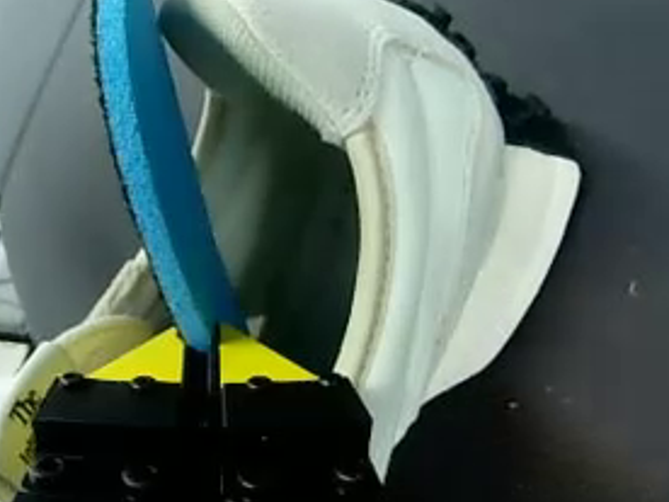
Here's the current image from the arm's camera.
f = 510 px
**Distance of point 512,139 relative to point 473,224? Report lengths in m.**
roughly 0.065 metres

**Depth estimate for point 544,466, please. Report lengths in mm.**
roughly 149 millimetres

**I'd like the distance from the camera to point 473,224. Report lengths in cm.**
roughly 12.3 centimetres

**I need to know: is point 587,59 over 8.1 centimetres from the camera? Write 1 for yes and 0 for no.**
1

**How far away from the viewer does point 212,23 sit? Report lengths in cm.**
roughly 9.3 centimetres

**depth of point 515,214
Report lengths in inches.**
roughly 6.0 inches

